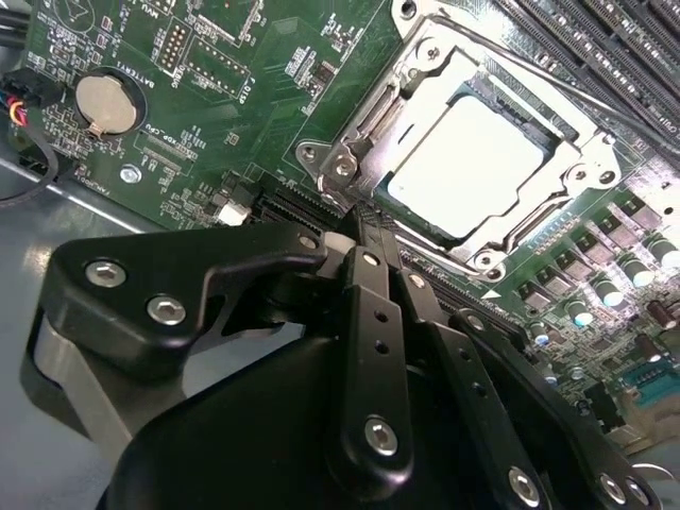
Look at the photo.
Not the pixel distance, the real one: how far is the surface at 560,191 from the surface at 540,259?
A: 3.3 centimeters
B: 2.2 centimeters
A
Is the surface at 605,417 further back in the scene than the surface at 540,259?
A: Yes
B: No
A
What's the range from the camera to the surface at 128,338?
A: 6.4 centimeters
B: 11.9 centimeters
A
